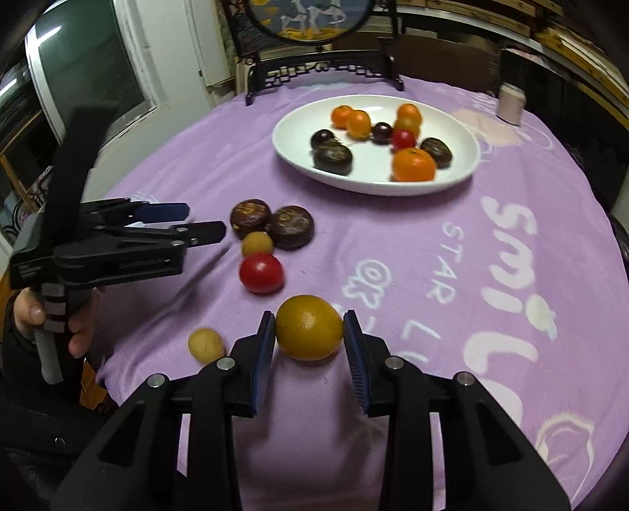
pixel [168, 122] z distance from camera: 104cm
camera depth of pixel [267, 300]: 17cm
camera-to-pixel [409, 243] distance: 19cm
